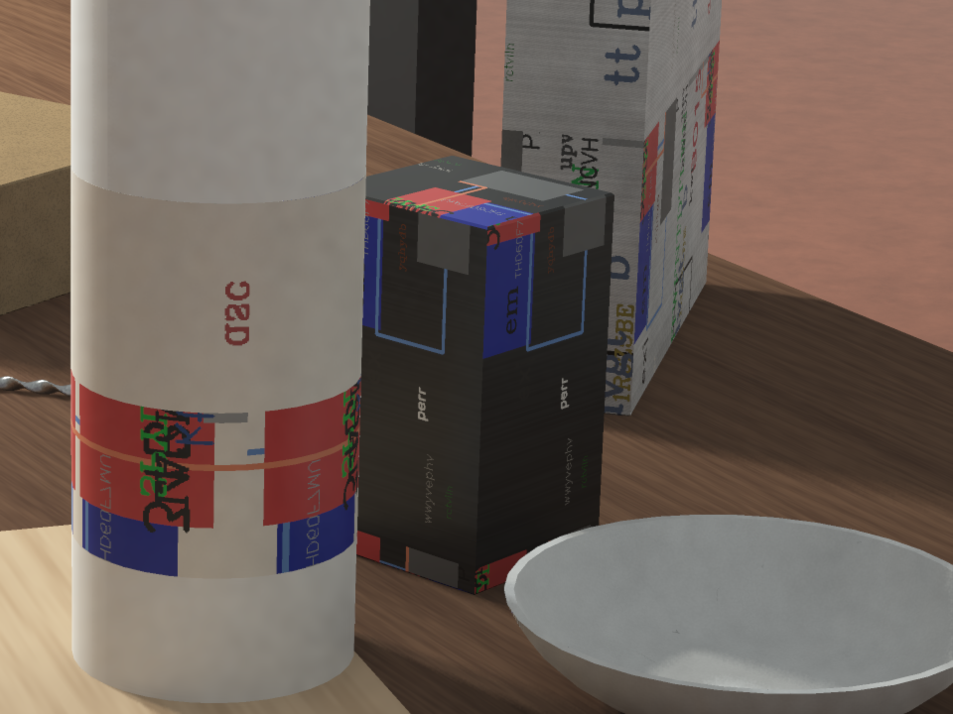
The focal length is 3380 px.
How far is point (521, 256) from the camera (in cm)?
109.3
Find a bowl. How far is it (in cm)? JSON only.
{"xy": [739, 616], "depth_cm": 108.2}
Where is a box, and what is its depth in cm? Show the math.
Position in the image: (479, 367)
Edges: (471, 593), (491, 165)
Size in the image = sqrt((491 - 471)**2 + (593 - 165)**2) = 428 px
Real size ~ 14.7 cm
Distance = focal length * real size / size in the image = 3380 * 14.7 / 428 = 116.1 cm
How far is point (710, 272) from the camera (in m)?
1.504
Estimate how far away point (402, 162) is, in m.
1.680
